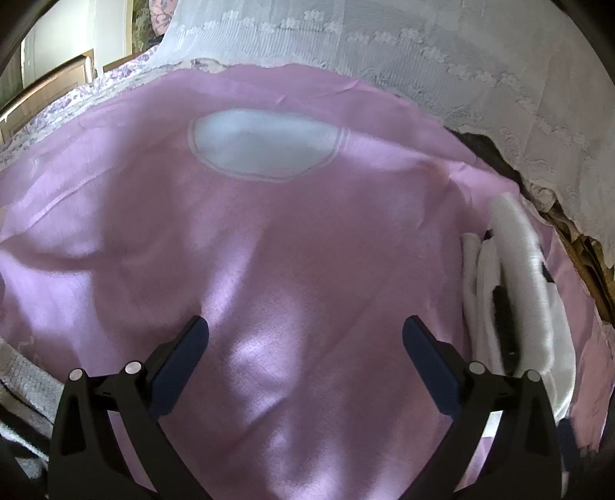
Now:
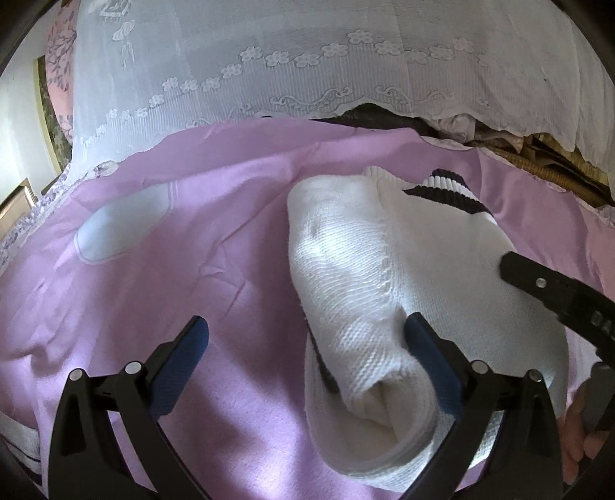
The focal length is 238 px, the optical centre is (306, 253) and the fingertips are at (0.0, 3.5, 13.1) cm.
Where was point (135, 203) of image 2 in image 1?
[290, 125]
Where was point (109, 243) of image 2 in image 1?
[255, 157]
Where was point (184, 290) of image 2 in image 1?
[382, 258]
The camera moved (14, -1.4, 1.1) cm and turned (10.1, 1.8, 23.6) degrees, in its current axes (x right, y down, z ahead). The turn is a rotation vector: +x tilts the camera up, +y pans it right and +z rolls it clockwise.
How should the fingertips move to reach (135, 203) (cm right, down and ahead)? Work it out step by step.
Match in image 1: (290, 125)
Lens distortion: too large to triangulate
Depth by eye: about 23.0 cm
Right of the camera: about -20.8 cm
Down from the camera: about -6.1 cm
From the fingertips = (right, down, depth) - fingertips = (-20.8, -6.1, 23.0) - (0.0, 3.5, 13.1) = (-20.8, -9.6, 9.9) cm
Would the fingertips close on that exact spot? no
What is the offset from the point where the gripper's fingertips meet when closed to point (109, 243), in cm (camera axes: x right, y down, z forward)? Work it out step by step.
Match in image 1: (255, 157)
Lens distortion: too large to triangulate
Depth by eye: about 20.1 cm
Right of the camera: about -22.3 cm
Down from the camera: about -1.1 cm
From the fingertips = (right, down, depth) - fingertips = (-22.3, -1.1, 20.1) - (0.0, 3.5, 13.1) = (-22.3, -4.6, 7.0) cm
Would the fingertips close on that exact spot? no
